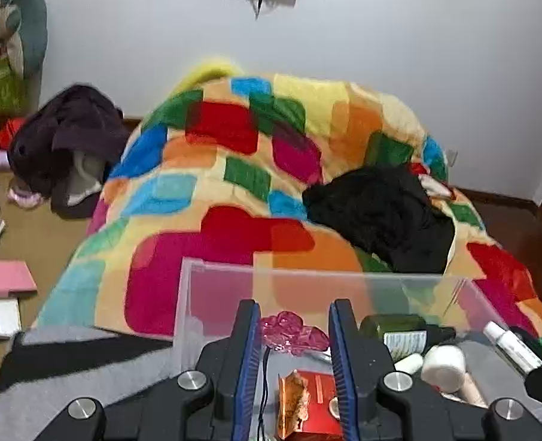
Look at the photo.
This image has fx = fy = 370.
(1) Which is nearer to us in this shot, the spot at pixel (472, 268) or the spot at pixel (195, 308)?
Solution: The spot at pixel (195, 308) sits closer.
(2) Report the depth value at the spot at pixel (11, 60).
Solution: 118.8 centimeters, roughly.
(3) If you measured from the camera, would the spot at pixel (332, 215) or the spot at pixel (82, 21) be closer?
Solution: The spot at pixel (332, 215) is closer to the camera.
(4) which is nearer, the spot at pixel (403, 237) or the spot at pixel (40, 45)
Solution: The closer one is the spot at pixel (403, 237).
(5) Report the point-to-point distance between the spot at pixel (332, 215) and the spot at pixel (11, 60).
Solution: Just about 150.8 centimeters.
